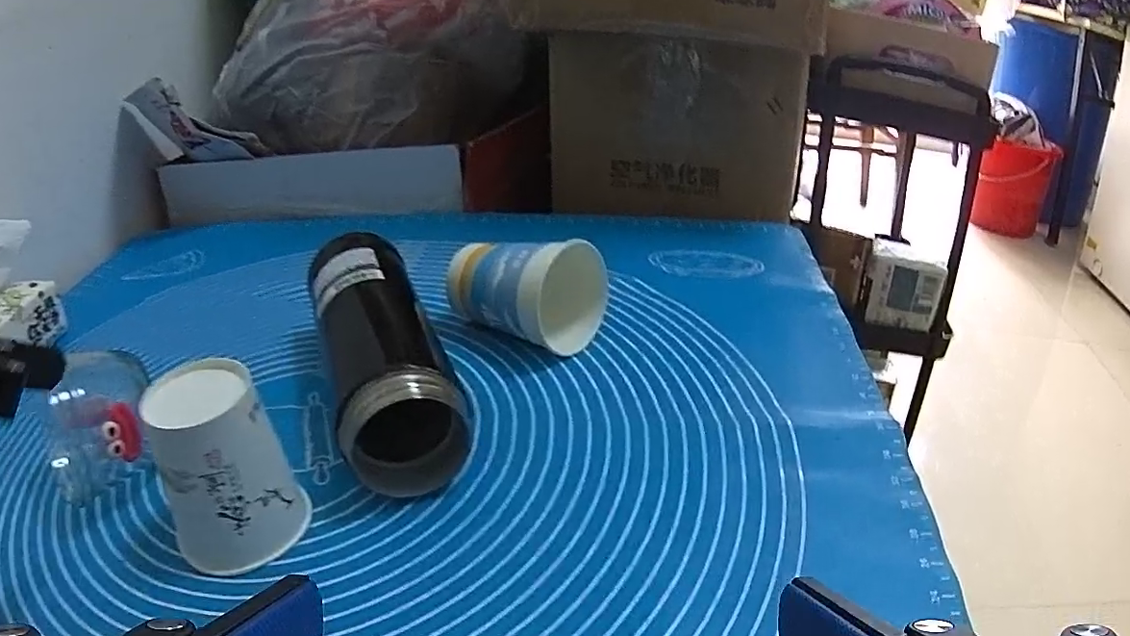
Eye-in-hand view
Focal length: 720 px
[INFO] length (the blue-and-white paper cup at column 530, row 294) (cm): 10.1
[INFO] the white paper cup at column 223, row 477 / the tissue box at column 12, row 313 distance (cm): 32.7
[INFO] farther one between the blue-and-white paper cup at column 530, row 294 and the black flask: blue-and-white paper cup
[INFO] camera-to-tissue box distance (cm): 41.9
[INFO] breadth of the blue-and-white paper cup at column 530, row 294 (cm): 5.9
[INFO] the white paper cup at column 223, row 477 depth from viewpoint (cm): 27.2
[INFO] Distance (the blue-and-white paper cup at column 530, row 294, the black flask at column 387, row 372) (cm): 12.3
